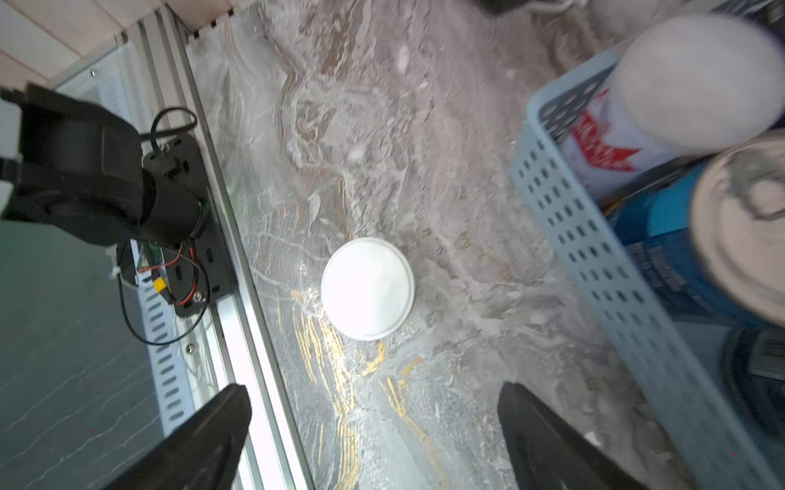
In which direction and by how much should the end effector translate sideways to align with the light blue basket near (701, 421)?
right by 18.2 centimetres
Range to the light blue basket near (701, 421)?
15.5 centimetres
